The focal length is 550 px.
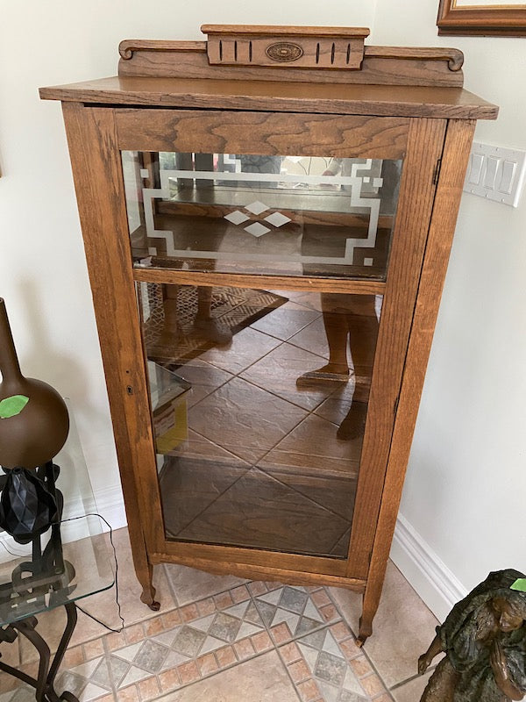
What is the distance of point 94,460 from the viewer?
154cm

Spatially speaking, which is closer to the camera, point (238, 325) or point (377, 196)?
point (377, 196)

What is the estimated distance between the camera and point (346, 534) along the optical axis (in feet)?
3.85

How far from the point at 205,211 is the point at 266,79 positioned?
10.8 inches

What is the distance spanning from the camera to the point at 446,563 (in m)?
1.37

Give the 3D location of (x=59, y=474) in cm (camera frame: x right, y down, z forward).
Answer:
(-46, 28, 122)

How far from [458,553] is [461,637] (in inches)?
17.5

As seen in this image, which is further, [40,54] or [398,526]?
[398,526]

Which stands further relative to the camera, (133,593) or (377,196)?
(133,593)

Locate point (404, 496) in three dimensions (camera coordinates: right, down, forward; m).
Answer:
(0.39, 0.40, 1.50)

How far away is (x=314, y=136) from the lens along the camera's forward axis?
0.78m

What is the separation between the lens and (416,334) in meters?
0.92

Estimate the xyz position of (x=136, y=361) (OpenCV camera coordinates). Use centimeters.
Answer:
(-24, 2, 101)

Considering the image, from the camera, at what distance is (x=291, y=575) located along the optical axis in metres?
1.22

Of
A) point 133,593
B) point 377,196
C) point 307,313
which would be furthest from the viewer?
point 133,593

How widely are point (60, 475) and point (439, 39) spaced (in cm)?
123

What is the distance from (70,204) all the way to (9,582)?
78 cm

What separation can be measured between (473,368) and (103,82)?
0.91 m

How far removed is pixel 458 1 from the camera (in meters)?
1.04

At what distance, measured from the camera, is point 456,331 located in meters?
1.22

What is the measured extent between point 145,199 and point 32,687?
44.2 inches

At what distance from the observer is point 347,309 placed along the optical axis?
3.15 feet

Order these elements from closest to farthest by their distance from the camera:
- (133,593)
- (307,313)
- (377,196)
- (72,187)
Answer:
(377,196) → (307,313) → (72,187) → (133,593)
